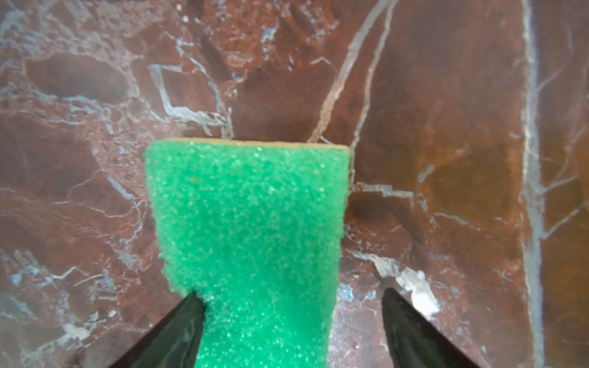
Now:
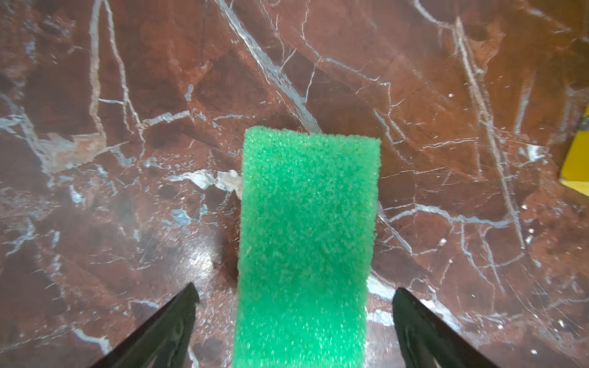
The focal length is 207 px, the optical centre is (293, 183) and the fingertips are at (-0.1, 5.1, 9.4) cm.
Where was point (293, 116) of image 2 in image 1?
[520, 247]
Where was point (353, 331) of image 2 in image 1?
out of view
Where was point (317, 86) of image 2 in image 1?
[570, 228]
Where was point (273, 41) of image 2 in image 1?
[559, 155]
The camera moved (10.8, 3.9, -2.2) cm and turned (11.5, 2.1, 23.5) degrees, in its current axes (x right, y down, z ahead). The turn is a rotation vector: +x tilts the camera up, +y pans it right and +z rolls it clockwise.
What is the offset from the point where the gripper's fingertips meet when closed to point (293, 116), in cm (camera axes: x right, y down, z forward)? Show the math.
In image 1: (520, 247)
Lens distortion: small
With the camera's turn undone = (520, 247) rotated by (-11.5, -2.1, -23.5) degrees = (527, 193)
Parallax in x = 527 − 293 = 234 px
Pixels from centre = 527 − 293 = 234 px
Depth = (focal length × move right − pixels from centre × move ahead) / parallax = (207 × 10.8 − 234 × (-2.2)) / 234 = (2235.6 − (-514.8)) / 234 = 2750.4 / 234 = 11.8 cm
Right of the camera ≈ 0.0 cm
Down from the camera ≈ -3.5 cm
From the fingertips = (right, down, depth) − fingertips = (0.0, -3.5, 11.8) − (-0.1, 5.1, 9.4) = (0.1, -8.6, 2.4) cm
Would closing now pinch that exact spot? no
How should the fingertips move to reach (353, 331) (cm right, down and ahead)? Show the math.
In image 1: out of view, so can't triangulate
Estimated depth ≈ 10.6 cm
Right of the camera ≈ 3.1 cm
Down from the camera ≈ 7.1 cm
From the fingertips = (right, down, depth) − fingertips = (3.1, 7.1, 10.6) − (-0.1, 5.1, 9.4) = (3.2, 2.0, 1.2) cm
Would closing now pinch that exact spot? no
